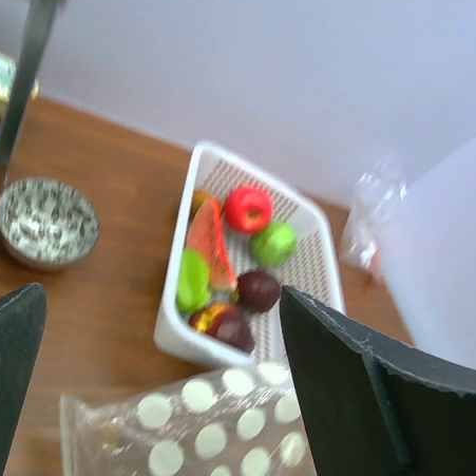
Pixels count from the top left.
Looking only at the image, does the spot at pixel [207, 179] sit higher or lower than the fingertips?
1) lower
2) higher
2)
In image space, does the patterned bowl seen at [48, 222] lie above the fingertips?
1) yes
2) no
1)
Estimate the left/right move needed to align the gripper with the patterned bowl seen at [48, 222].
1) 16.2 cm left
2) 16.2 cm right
1)
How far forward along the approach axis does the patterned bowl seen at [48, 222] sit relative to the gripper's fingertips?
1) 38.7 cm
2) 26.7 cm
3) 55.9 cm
2)
